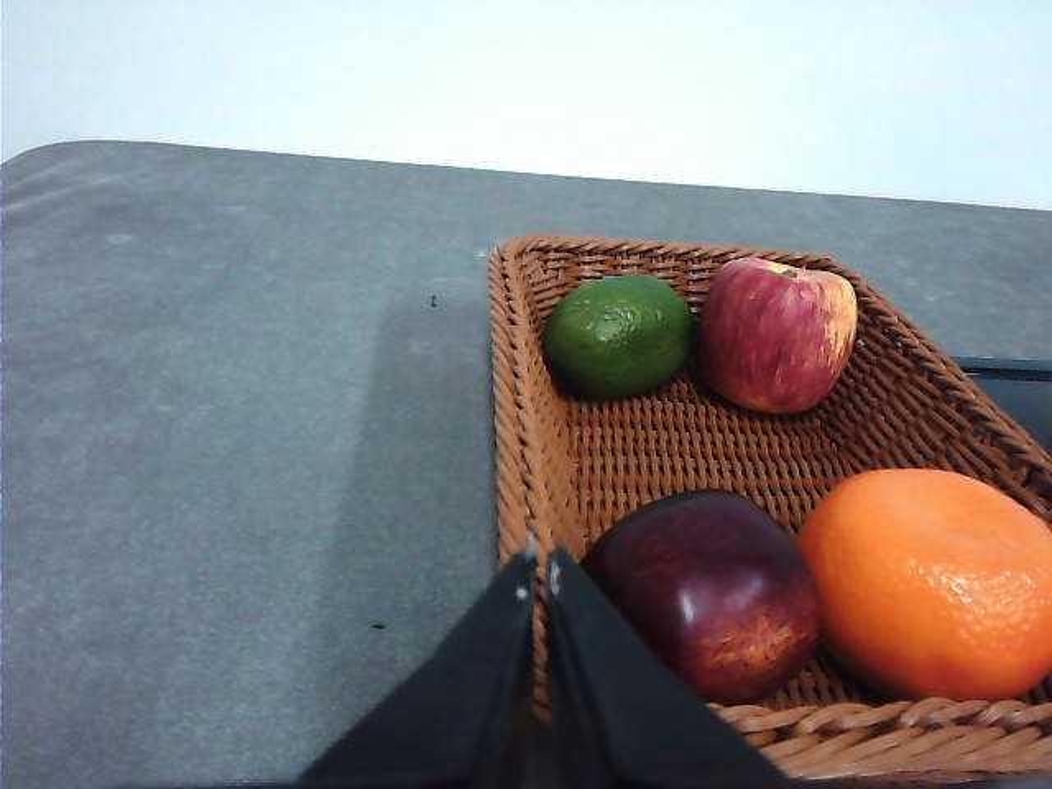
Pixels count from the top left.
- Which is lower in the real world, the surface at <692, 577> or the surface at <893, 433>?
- the surface at <893, 433>
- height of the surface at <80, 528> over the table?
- about 0.0 centimeters
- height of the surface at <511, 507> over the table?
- about 6.1 centimeters
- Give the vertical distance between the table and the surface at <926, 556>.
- about 6.9 centimeters
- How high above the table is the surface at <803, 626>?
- about 5.6 centimeters
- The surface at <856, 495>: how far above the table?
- about 6.5 centimeters
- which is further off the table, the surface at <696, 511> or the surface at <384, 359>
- the surface at <696, 511>
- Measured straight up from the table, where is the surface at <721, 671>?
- about 5.2 centimeters
